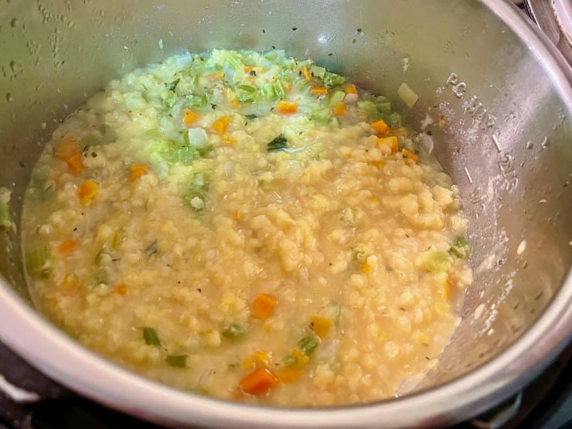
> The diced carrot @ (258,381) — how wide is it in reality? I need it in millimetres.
10 mm
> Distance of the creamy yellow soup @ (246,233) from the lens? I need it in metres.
0.42 m
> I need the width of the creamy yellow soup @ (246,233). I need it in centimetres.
22 cm
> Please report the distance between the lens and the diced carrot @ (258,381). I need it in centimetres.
36 cm
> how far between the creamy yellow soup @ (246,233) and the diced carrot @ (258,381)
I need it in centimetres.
8 cm
